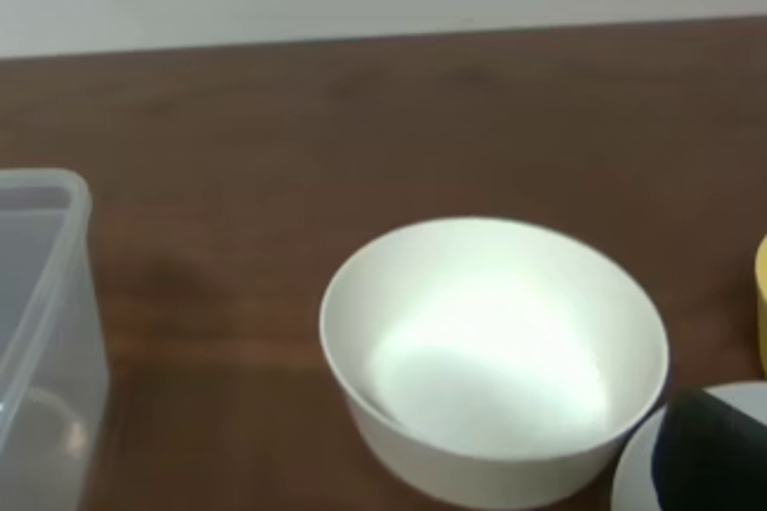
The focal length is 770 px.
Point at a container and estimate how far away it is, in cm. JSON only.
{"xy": [491, 332], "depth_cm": 32.7}
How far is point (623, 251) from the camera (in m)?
0.370
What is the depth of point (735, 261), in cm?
35.7
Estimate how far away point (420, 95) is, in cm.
51.5
